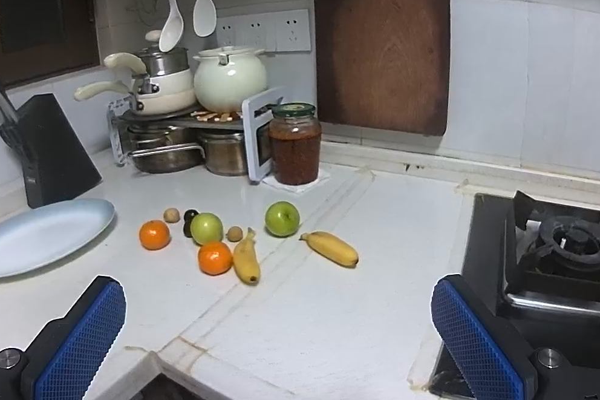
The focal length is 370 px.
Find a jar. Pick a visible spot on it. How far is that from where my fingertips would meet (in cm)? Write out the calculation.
Where the fingertips would meet: at (280, 273), depth ≈ 12.9 cm
Jar: at (294, 143), depth ≈ 67.7 cm
Ahead = object depth − fingertip depth = 67.7 − 12.9 = 54.8 cm
Right of the fingertips ≈ 3.1 cm
Down from the fingertips ≈ -8.5 cm
Straight-line distance = √(ahead² + right² + down²) = √(54.8² + 3.1² + (-8.5)²) = 55.5 cm
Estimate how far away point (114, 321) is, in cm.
10.0
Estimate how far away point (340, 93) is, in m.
0.729
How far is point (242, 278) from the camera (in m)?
0.451
